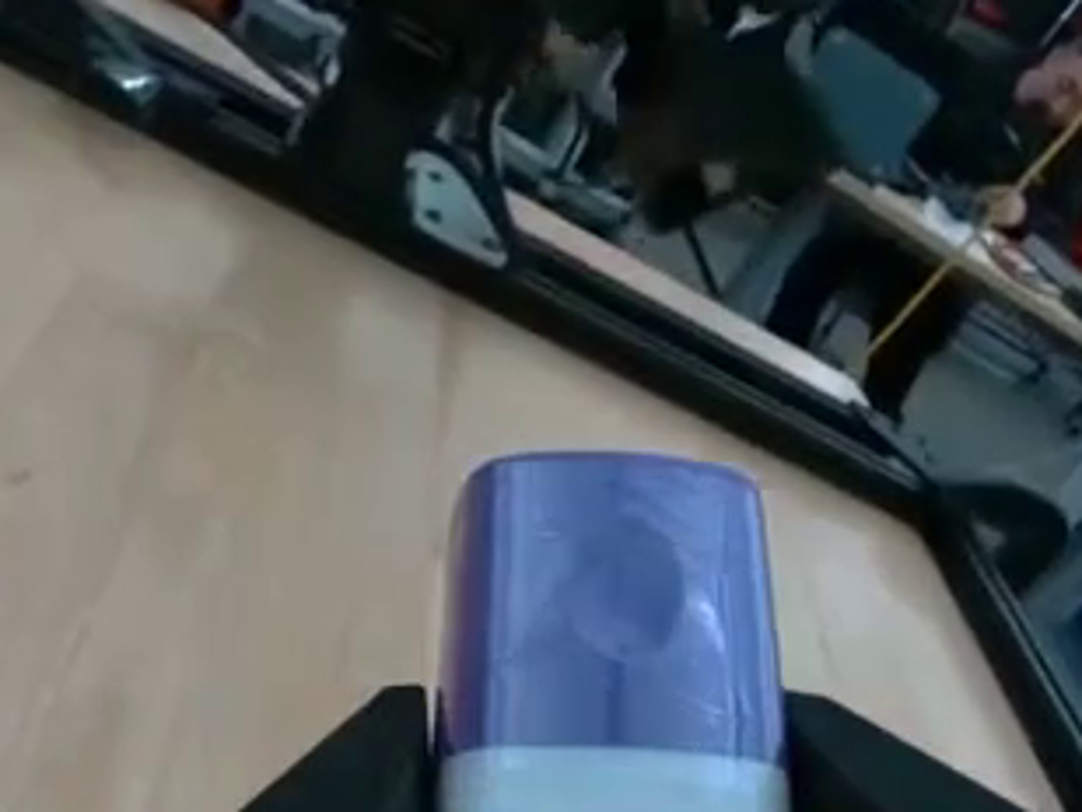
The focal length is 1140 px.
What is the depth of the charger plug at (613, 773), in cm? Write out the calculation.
True size ≈ 2.6 cm
Endpoints: (439, 773), (782, 773)
Size in pixels = 782 - 439 = 343 px
Depth = focal length · true size / size in pixels = 1140 · 2.6 / 343 = 8.6 cm
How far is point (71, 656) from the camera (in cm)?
26.8
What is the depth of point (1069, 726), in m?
0.495
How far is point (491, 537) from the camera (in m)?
0.091
